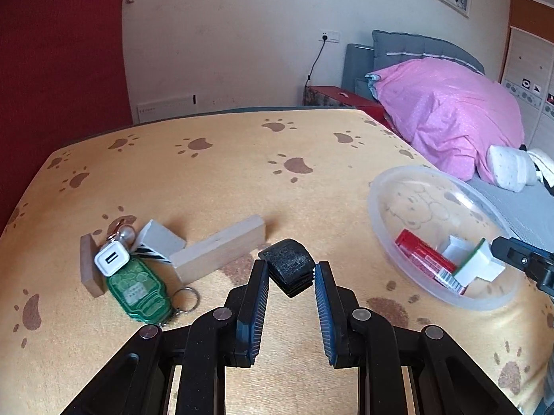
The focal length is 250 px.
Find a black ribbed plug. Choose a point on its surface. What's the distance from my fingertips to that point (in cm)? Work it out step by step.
Where the fingertips would meet: pixel (289, 268), depth ≈ 13.1 cm
Black ribbed plug: pixel (290, 262), depth ≈ 12.3 cm
Ahead = object depth − fingertip depth = 12.3 − 13.1 = -0.8 cm
Right of the fingertips ≈ 0.0 cm
Down from the fingertips ≈ -0.5 cm
Total distance = √(ahead² + right² + down²) = √((-0.8)² + 0.0² + (-0.5)²) = 0.9 cm
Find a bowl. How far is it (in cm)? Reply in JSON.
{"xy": [408, 181], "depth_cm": 34.1}
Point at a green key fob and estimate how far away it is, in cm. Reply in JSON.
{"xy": [138, 291], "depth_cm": 16.0}
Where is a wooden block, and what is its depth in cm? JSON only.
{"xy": [220, 252], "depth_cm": 20.0}
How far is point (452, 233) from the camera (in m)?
0.269
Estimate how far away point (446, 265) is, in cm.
19.4
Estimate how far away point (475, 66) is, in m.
1.721
